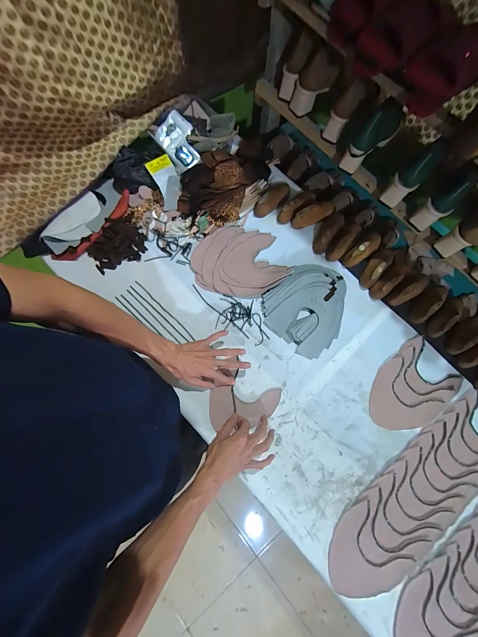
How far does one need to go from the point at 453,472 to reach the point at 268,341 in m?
0.524

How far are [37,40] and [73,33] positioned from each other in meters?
0.076

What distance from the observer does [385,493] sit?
0.565m

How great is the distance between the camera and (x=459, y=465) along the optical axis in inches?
22.97

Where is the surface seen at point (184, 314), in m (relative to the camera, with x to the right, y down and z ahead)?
(-0.143, -0.010, 0.653)

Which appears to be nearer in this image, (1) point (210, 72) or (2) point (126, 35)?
(2) point (126, 35)

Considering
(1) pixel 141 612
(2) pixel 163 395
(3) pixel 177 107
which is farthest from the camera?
(3) pixel 177 107

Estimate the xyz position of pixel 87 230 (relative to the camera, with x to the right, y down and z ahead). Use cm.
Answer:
(-41.8, -24.3, 68.5)

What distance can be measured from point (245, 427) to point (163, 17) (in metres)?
0.965

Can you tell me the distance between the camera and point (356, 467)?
0.582 meters

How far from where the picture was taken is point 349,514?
555 millimetres

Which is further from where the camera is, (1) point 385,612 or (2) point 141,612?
(1) point 385,612

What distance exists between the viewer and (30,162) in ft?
2.138

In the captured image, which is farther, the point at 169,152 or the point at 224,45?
the point at 224,45

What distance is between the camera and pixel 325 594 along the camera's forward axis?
1.136 meters

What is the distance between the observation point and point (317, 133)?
27.28 inches

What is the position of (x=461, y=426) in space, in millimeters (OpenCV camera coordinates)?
(541, 264, 605)

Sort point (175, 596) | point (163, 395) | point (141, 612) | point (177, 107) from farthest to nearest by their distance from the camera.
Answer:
point (175, 596) > point (177, 107) > point (163, 395) > point (141, 612)

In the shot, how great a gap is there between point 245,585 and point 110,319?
146.4 cm

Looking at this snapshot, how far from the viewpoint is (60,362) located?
0.862 ft

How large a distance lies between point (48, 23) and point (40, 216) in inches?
14.84

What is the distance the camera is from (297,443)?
0.590m

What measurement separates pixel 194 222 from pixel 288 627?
1.743 meters
